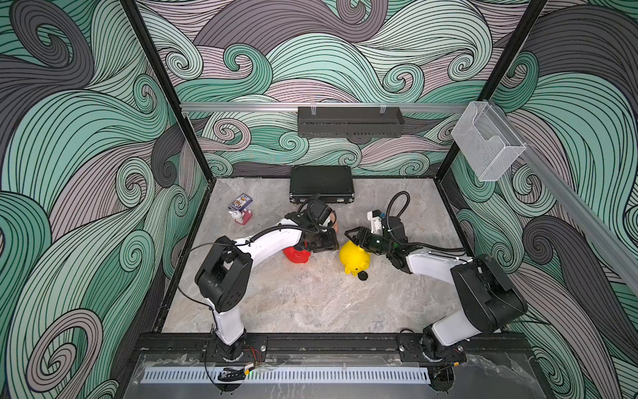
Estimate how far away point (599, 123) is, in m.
0.57
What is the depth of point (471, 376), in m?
0.70
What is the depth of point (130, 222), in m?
0.74
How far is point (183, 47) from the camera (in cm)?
82.2
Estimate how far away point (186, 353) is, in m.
0.74
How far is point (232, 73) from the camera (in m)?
0.89
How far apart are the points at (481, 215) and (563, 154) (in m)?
0.38
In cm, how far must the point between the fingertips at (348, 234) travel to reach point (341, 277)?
15.9
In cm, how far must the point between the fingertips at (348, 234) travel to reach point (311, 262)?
18.2
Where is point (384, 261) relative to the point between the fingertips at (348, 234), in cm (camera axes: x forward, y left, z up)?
3.6, -14.4, -10.8
